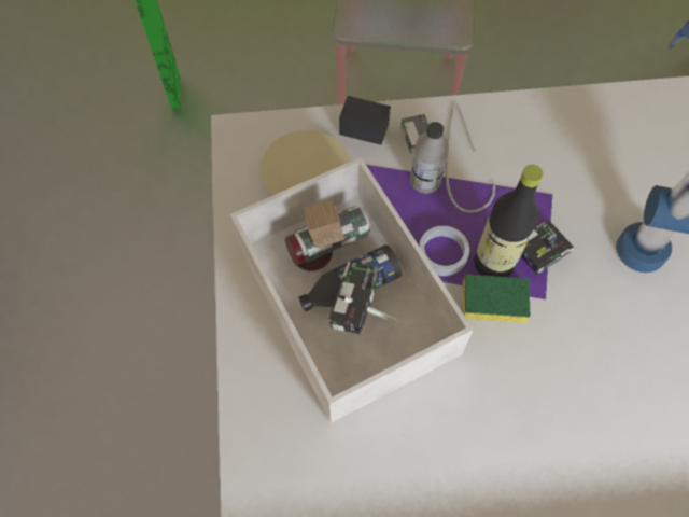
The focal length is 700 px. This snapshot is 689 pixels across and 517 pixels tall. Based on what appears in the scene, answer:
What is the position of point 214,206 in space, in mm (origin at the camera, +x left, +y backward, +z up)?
(254, -1372, 102)

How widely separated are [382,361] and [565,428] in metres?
0.327

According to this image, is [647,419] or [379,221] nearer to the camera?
[647,419]

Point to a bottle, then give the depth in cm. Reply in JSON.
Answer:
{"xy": [509, 226], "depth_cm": 113.0}

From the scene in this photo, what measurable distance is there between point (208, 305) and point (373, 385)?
1237 millimetres

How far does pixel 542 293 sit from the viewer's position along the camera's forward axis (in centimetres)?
128.7

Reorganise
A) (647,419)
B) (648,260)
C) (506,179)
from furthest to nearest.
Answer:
(506,179), (648,260), (647,419)

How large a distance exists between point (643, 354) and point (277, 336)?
649 millimetres

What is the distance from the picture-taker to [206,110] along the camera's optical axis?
259.6cm

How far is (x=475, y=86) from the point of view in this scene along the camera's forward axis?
8.694 ft

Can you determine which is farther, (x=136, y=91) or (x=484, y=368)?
(x=136, y=91)

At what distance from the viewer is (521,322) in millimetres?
1258

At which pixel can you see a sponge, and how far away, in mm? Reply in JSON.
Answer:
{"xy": [496, 298], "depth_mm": 1246}

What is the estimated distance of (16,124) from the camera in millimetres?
2564

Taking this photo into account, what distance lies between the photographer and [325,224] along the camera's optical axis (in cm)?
119.1

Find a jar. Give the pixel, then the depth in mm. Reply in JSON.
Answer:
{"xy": [351, 232], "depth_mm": 1266}

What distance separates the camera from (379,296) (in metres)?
1.280

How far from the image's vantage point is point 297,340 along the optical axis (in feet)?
3.666

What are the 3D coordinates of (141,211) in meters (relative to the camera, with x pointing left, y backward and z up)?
(0.696, -2.398, 0.161)

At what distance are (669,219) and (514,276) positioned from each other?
282 millimetres
